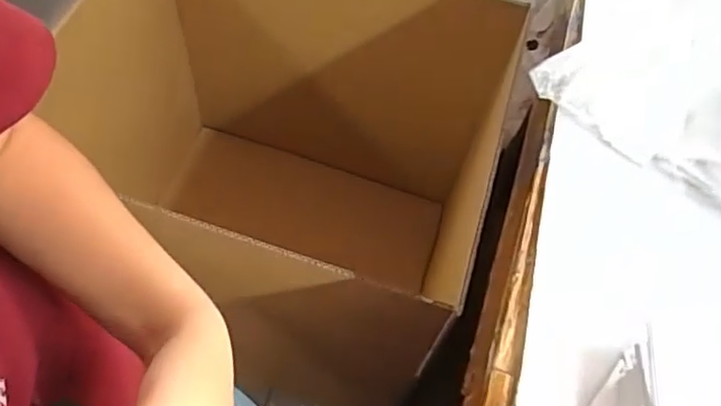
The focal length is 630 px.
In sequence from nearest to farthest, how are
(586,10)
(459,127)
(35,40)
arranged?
(35,40) → (586,10) → (459,127)

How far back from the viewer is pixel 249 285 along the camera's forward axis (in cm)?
77.3

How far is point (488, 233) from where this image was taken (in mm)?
812

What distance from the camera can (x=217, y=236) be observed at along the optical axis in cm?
69.9

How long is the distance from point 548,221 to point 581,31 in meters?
0.239

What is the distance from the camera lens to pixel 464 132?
1.140 m

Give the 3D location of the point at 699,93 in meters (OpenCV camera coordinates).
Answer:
(0.300, -0.098, 0.594)

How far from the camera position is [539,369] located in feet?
1.576

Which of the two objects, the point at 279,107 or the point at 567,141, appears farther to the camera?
the point at 279,107

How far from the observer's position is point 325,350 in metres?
0.882

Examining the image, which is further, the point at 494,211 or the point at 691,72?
the point at 494,211

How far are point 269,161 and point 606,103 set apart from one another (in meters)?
0.912

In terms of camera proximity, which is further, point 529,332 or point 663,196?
point 663,196

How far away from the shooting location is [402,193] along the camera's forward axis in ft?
4.490

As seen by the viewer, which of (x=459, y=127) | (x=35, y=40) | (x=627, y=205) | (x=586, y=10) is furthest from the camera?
(x=459, y=127)

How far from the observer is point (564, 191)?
1.869 feet

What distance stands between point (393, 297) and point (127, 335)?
0.394 meters

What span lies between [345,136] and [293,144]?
0.144 m

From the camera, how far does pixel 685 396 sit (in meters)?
0.508

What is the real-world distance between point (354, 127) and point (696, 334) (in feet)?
2.723

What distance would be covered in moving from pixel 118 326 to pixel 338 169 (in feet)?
3.533

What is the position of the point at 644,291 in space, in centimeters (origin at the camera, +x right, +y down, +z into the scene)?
(22.5, 7.0, 53.1)

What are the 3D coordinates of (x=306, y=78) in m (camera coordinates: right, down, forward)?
(-0.105, -0.238, 1.199)
